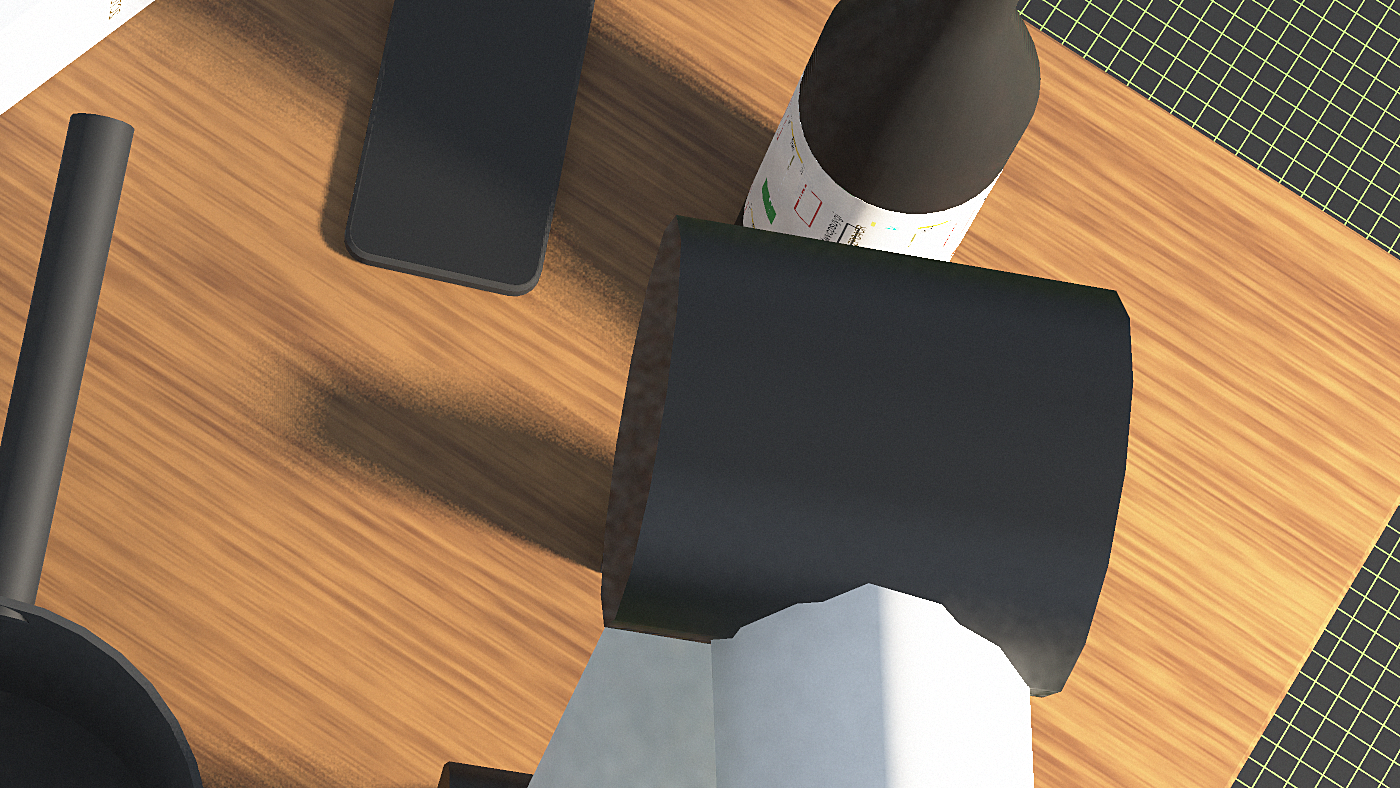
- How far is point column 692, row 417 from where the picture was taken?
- around 1.01 meters
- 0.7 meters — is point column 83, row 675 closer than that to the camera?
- no
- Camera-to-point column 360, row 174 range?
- around 1.67 meters
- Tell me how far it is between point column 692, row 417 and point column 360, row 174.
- around 0.68 meters
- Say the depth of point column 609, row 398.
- around 1.67 meters
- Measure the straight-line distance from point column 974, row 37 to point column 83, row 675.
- around 0.37 meters
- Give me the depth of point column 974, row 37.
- around 1.47 meters
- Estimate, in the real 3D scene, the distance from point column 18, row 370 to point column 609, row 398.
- around 0.24 meters
